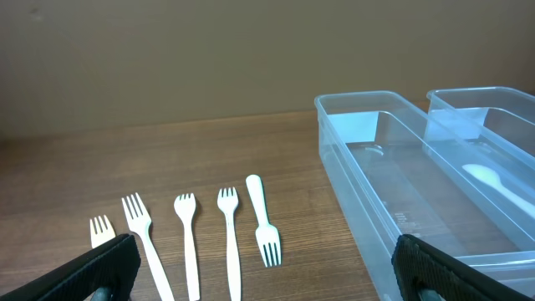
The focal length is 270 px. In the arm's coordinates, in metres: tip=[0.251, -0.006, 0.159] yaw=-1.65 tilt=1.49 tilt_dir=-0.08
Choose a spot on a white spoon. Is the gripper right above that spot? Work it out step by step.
White spoon: at (481, 172)
Going straight down, the gripper lands: below the image
Offset right in the image ~ 0.253 m
Offset up in the image ~ 0.201 m
Image right, in the arm's axes = (cos(yaw), sin(yaw)) = (cos(-1.65), sin(-1.65)) = (-0.079, -0.997)
Image up, in the arm's axes = (-sin(yaw), cos(yaw)) = (0.997, -0.079)
Move = offset right * image right + offset up * image up = 0.253 * (-0.079, -0.997) + 0.201 * (0.997, -0.079) = (0.180, -0.268) m
Target = tip + move = (0.251, -0.006) + (0.180, -0.268) = (0.431, -0.274) m
Length of the move = sqrt(0.180**2 + (-0.268)**2) = 0.323 m
Lined up (within 0.02 m)? 0.323 >= 0.02, so no
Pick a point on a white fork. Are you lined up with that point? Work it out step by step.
White fork: at (138, 218)
Going straight down, the gripper lands: below the image
Offset right in the image ~ -0.179 m
Offset up in the image ~ 0.194 m
Image right, in the arm's axes = (cos(yaw), sin(yaw)) = (cos(-1.65), sin(-1.65)) = (-0.079, -0.997)
Image up, in the arm's axes = (-sin(yaw), cos(yaw)) = (0.997, -0.079)
Move = offset right * image right + offset up * image up = -0.179 * (-0.079, -0.997) + 0.194 * (0.997, -0.079) = (0.208, 0.163) m
Target = tip + move = (0.251, -0.006) + (0.208, 0.163) = (0.459, 0.157) m
Length of the move = sqrt(0.208**2 + 0.163**2) = 0.264 m
Lined up (within 0.02 m)? 0.264 >= 0.02, so no
